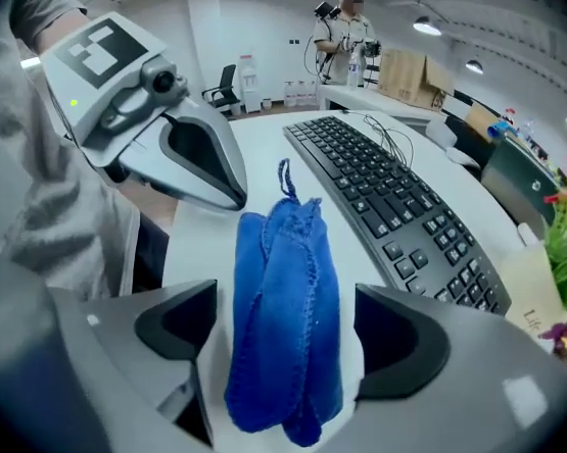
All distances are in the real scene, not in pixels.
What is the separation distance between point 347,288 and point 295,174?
0.534 ft

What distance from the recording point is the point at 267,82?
7.545 ft

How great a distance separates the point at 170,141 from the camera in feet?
0.314

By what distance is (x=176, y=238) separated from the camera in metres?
0.166

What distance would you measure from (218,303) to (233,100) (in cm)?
283.9

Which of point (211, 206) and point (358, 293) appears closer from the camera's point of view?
point (358, 293)

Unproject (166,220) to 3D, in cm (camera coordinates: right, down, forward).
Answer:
(-101.1, -2.9, 114.4)

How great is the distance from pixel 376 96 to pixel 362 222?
0.967m

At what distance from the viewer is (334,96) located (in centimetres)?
68.4

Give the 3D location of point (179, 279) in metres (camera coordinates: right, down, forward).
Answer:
(-0.106, 0.056, 0.138)

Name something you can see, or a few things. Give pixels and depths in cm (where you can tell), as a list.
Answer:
- keyboard (396, 203): 14.7 cm
- blue cloth (279, 259)

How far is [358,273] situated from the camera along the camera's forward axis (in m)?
0.132

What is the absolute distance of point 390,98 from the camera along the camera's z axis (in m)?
0.612

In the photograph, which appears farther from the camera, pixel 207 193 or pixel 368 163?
pixel 368 163

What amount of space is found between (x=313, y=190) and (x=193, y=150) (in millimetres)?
146

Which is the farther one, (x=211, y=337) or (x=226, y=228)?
(x=226, y=228)

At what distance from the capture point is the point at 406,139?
0.286m

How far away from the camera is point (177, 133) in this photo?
10.0 centimetres
